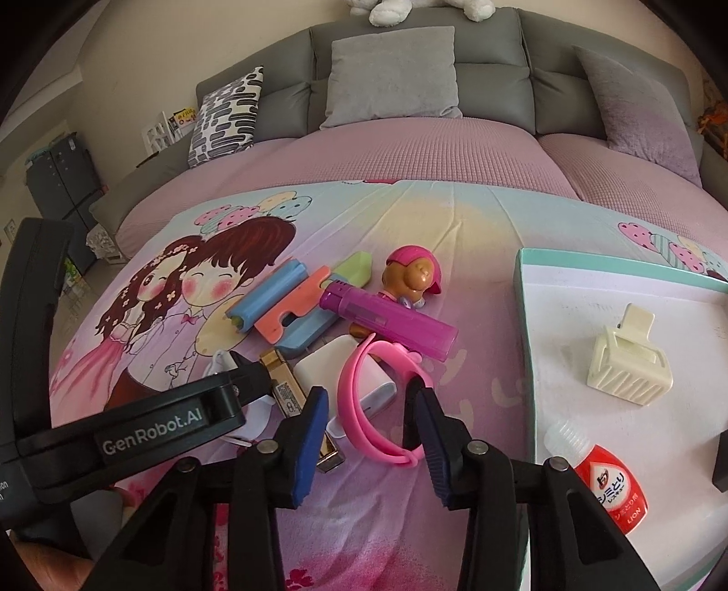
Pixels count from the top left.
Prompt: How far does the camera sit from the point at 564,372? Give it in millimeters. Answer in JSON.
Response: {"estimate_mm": 132}

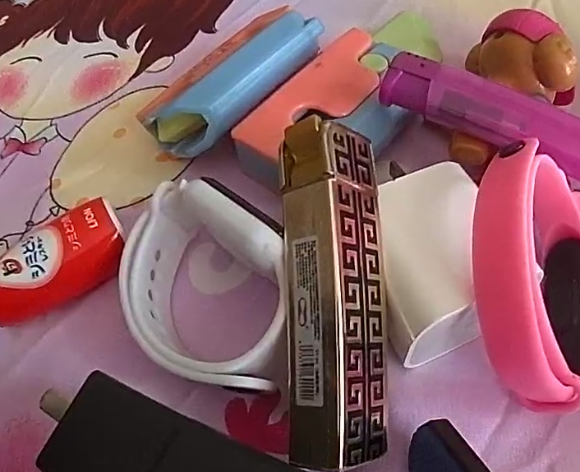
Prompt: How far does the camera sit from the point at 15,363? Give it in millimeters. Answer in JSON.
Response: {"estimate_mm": 137}

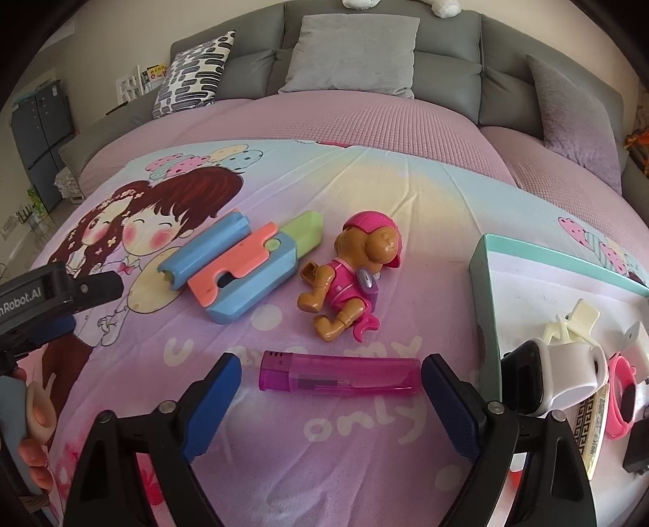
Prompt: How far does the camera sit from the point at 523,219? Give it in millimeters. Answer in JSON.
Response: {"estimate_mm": 191}

